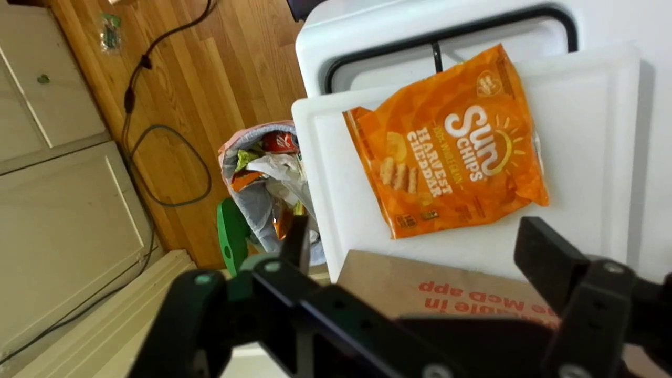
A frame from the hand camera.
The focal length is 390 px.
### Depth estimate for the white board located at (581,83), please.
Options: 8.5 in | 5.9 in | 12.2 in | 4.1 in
12.2 in

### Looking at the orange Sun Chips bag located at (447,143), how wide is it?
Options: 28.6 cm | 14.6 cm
14.6 cm

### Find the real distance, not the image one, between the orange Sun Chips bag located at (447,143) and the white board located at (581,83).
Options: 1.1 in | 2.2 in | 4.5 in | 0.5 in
4.5 in

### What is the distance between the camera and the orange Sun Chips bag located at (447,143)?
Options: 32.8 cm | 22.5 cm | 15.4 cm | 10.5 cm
32.8 cm

